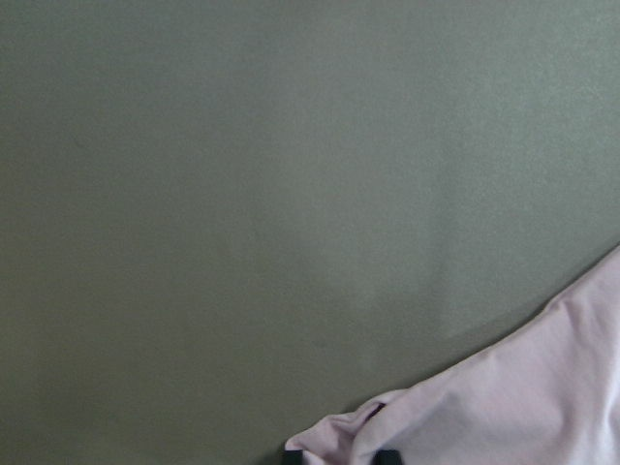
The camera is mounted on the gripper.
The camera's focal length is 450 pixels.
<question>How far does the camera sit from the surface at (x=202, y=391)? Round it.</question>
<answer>16 cm</answer>
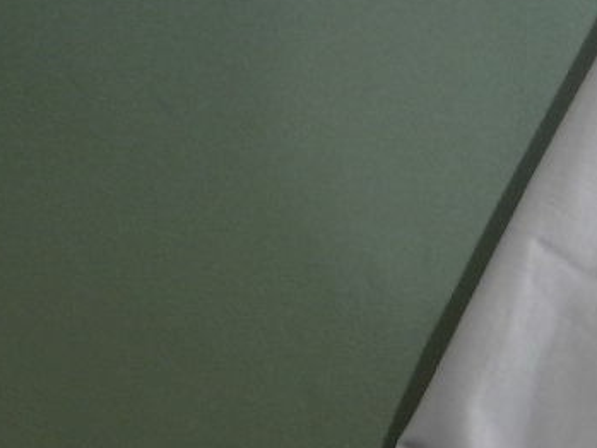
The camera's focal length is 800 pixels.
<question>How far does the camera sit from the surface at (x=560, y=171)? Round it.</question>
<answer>18 cm</answer>
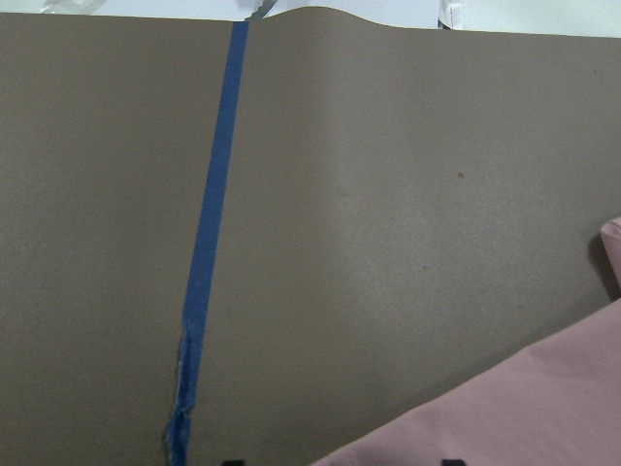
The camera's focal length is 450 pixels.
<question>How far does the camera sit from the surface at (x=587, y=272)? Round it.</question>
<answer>20 cm</answer>
